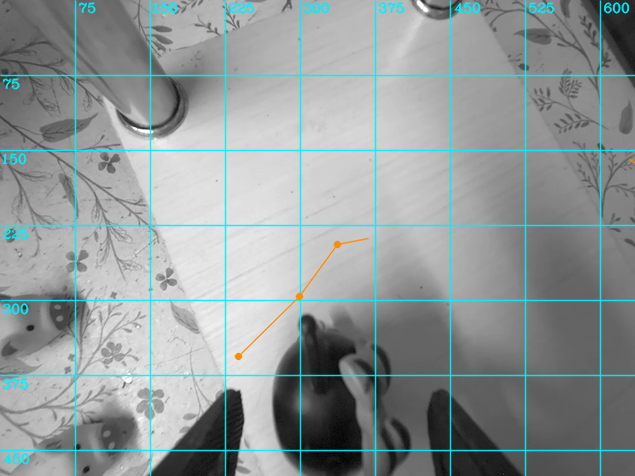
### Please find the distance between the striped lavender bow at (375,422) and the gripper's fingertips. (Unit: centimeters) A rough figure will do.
3 cm

